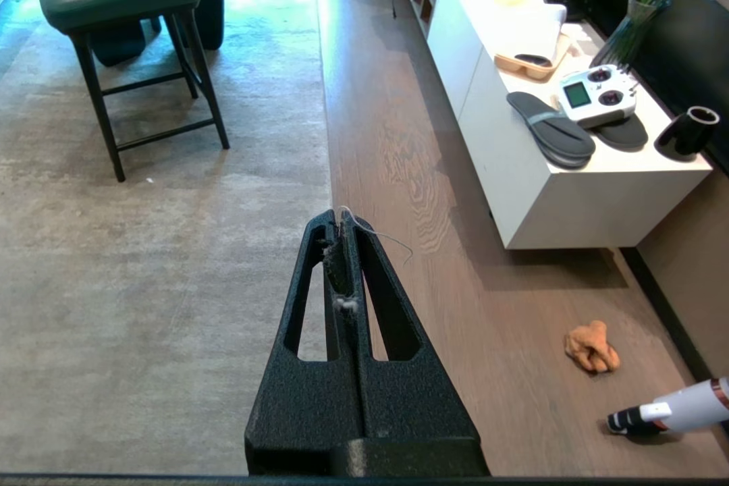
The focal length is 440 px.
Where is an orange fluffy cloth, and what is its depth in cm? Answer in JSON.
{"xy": [588, 349], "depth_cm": 113.0}
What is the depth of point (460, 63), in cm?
159.3
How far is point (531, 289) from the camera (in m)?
1.30
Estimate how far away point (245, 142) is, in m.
1.69
